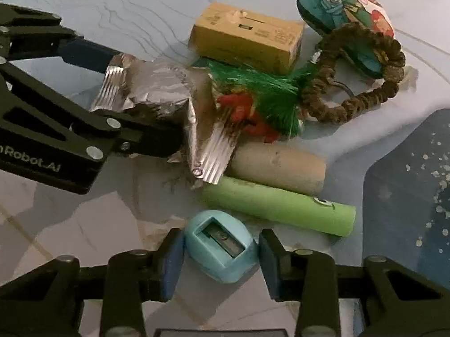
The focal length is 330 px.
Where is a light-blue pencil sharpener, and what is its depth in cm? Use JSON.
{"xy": [221, 252], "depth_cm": 12.6}
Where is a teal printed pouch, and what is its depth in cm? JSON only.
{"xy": [344, 16], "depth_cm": 19.5}
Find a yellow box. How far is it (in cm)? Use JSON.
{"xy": [247, 36], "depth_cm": 20.4}
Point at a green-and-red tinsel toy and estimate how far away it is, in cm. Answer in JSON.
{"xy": [260, 100], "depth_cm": 18.9}
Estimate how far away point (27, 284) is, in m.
0.07
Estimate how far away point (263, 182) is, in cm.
17.6
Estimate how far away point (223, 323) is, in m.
0.15
